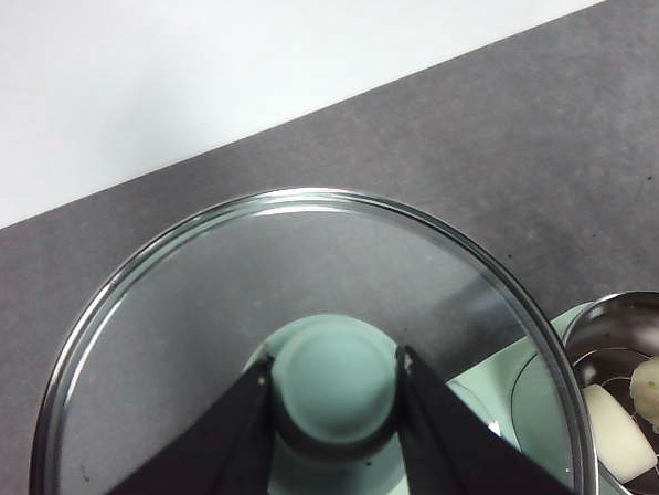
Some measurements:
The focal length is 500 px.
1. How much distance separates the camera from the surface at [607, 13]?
769 mm
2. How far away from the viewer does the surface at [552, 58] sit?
713 mm
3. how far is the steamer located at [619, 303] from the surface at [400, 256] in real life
207 mm
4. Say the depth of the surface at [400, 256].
514 mm
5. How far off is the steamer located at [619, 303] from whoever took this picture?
364 mm
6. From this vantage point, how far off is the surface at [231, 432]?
85 mm
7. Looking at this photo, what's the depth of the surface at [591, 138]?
634 mm
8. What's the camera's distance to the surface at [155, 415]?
430 mm
